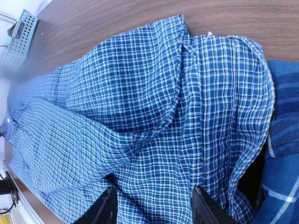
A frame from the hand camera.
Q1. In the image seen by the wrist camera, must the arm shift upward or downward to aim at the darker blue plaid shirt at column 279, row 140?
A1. up

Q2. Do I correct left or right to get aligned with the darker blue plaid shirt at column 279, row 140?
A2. right

